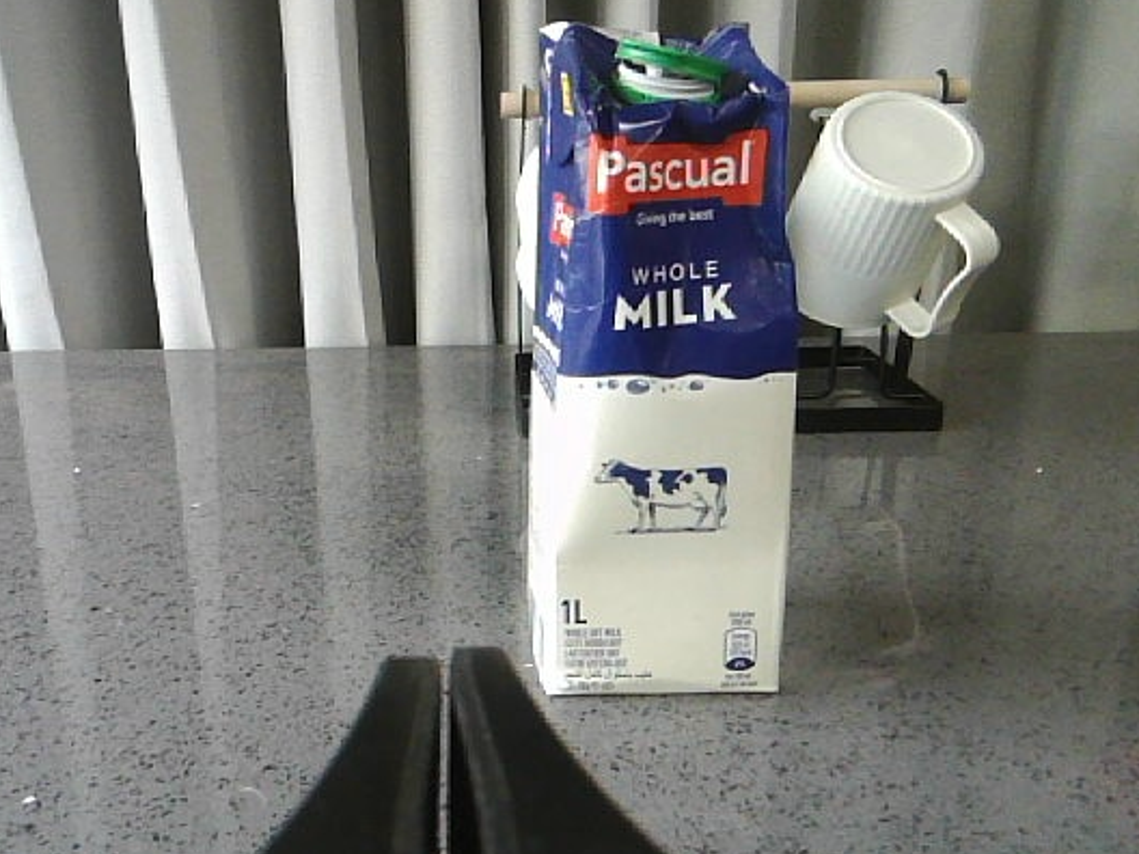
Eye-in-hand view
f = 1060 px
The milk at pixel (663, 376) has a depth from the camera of 29.2 centimeters.
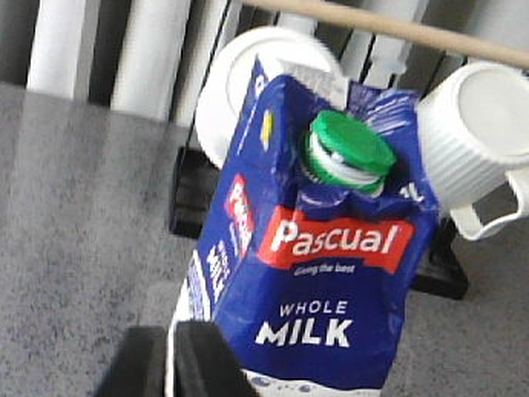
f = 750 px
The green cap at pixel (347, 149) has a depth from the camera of 24.2 centimeters.
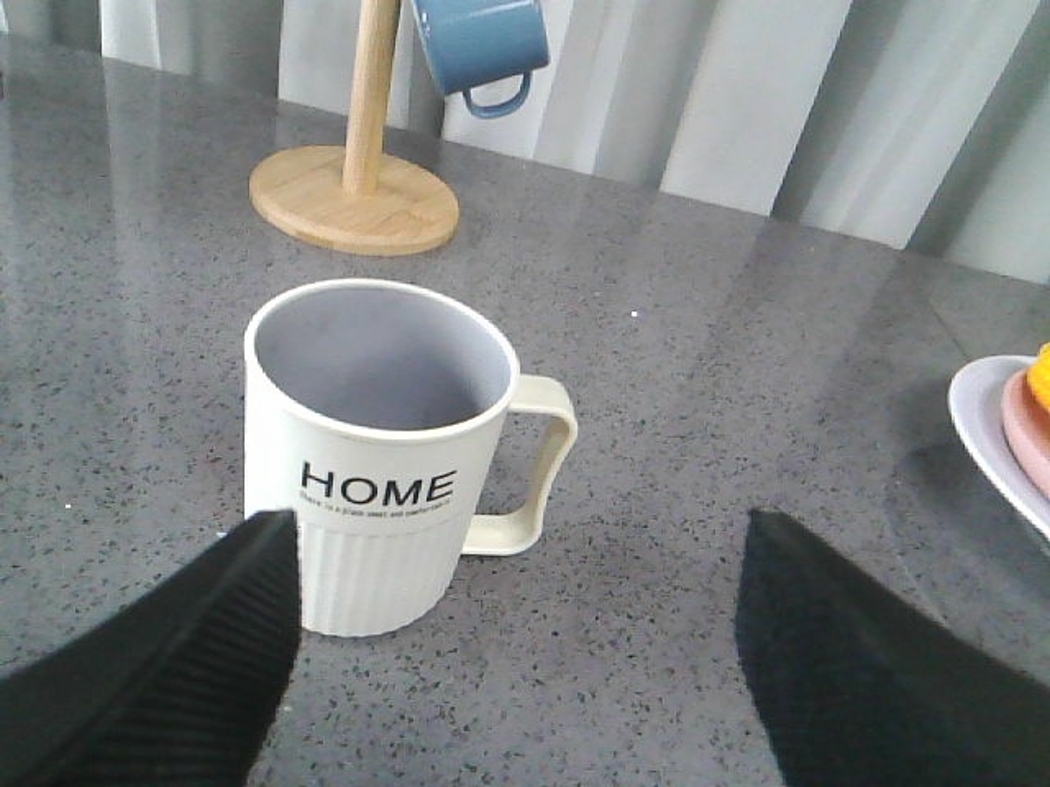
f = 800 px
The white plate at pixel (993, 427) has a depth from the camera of 41.6 centimeters.
